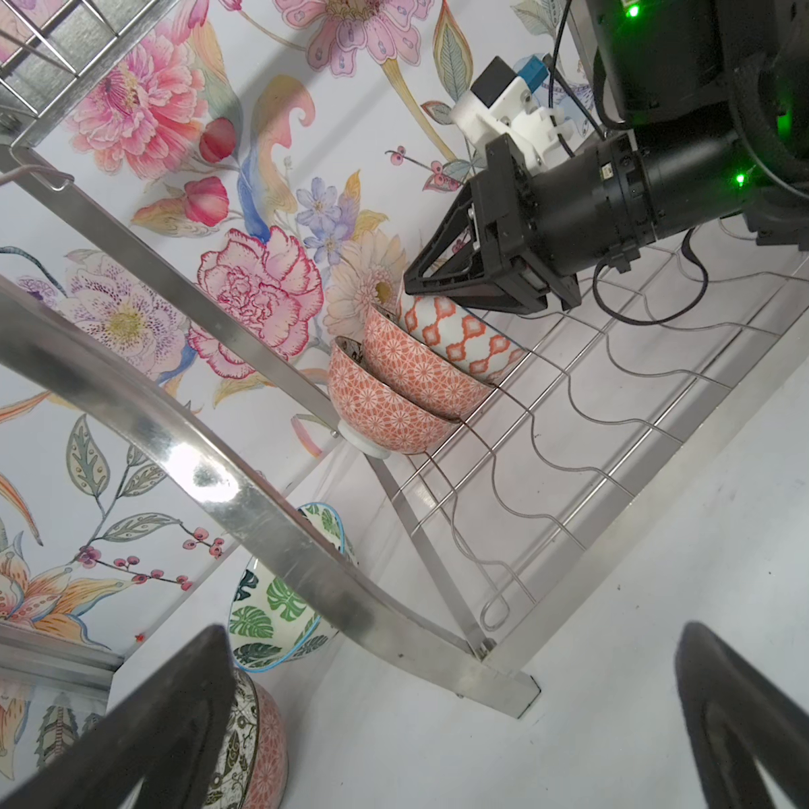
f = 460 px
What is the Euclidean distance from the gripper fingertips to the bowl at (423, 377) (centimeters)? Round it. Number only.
23
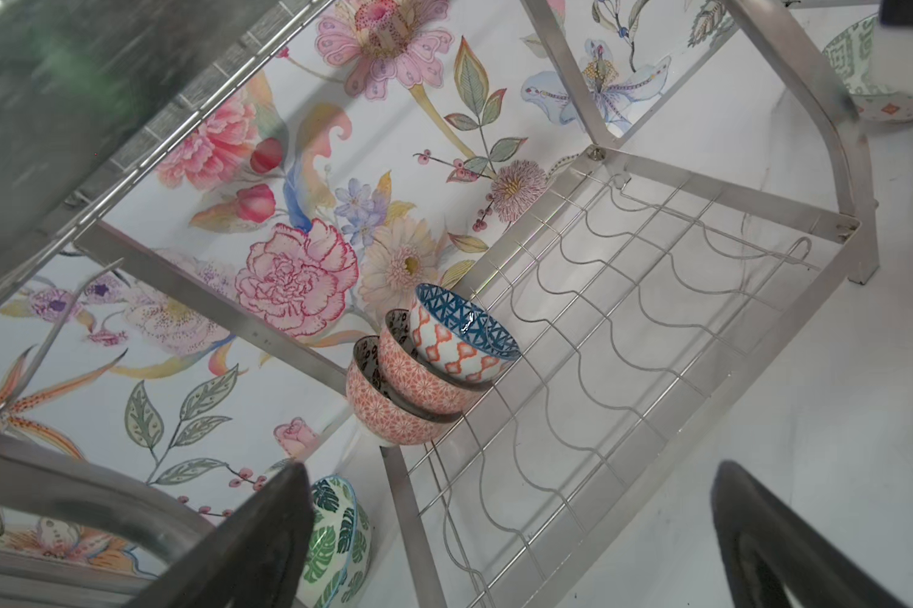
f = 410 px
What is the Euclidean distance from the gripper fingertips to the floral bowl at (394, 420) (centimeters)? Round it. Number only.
27
